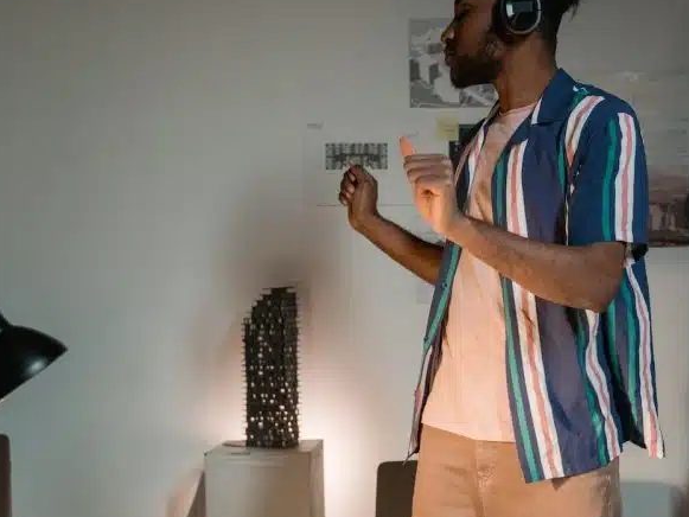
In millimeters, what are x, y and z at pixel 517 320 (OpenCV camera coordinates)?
(318, 114, 1687)

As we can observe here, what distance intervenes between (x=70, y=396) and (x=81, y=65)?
3.61 ft

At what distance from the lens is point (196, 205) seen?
315 centimetres

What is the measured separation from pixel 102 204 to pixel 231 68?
624mm

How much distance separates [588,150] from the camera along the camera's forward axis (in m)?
1.65

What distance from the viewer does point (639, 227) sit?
161 cm

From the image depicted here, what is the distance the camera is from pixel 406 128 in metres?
3.04

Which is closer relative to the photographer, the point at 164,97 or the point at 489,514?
the point at 489,514

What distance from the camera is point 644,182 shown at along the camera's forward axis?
64.6 inches

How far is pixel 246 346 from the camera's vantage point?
291 centimetres

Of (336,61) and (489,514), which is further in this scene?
(336,61)

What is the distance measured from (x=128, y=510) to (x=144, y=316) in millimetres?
660

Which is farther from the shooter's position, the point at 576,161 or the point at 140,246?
the point at 140,246

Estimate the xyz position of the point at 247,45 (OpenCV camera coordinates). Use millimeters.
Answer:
(-315, -698, 3116)

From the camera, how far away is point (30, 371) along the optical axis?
3.56ft

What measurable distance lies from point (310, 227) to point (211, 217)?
329 mm

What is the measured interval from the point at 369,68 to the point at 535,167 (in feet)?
4.76

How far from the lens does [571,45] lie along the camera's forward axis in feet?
9.76

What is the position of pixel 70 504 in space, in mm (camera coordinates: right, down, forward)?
(-920, 832, 3223)

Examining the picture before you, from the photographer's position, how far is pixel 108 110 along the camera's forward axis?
3.18 metres

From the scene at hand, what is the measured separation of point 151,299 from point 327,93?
2.96ft
